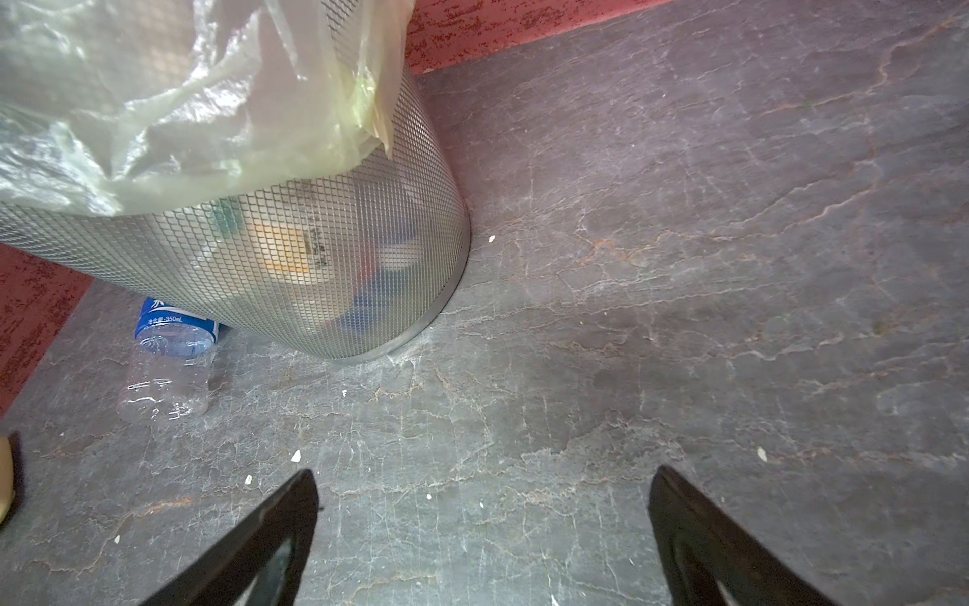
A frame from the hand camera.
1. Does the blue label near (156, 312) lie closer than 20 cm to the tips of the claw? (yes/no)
no
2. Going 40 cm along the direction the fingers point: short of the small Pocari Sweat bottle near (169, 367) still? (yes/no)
no
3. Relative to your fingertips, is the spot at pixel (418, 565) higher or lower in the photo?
lower
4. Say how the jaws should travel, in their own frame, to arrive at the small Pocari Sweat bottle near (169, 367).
left 27.7 cm / down 10.6 cm / forward 18.9 cm
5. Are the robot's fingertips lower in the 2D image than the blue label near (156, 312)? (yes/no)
yes
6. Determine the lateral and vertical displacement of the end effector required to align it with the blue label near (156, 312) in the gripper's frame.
left 30.9 cm / down 7.5 cm
